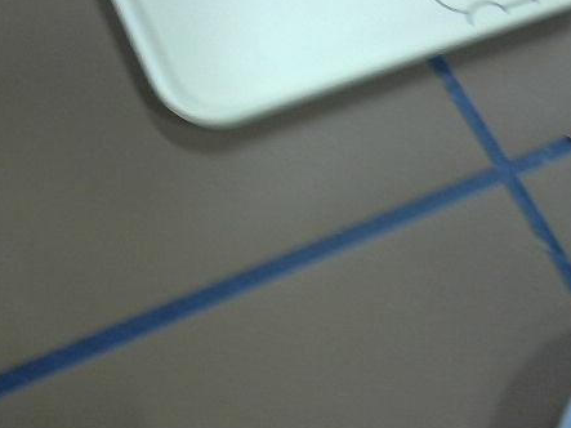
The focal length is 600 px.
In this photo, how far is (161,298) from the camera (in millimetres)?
310

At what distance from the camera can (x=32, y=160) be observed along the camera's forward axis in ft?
1.068

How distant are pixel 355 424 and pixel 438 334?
2.57 inches

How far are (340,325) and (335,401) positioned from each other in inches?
1.52

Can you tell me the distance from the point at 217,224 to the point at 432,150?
0.134 meters

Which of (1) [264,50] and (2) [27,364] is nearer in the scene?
(2) [27,364]

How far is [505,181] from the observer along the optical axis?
14.00 inches

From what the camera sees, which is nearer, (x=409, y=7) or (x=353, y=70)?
(x=353, y=70)

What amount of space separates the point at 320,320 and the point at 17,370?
15.4cm

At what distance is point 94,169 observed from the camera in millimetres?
328

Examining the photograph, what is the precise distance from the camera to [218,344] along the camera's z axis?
1.000 ft

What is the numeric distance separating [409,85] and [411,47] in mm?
25

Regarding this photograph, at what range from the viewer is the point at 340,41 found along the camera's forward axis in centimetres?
37.4

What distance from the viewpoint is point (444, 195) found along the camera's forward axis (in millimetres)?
347

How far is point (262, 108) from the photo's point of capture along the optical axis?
352 millimetres

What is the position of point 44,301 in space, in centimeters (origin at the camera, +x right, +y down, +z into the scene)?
(-12.3, 4.4, 30.1)

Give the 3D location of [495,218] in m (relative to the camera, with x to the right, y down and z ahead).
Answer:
(0.119, 0.003, 0.346)

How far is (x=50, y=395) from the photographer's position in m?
0.287

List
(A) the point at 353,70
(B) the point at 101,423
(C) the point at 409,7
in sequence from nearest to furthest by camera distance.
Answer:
(B) the point at 101,423 < (A) the point at 353,70 < (C) the point at 409,7

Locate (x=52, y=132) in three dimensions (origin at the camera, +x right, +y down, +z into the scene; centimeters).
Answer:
(-13.1, -4.6, 33.2)

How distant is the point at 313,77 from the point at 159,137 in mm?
99

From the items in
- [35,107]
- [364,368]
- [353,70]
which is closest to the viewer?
[364,368]
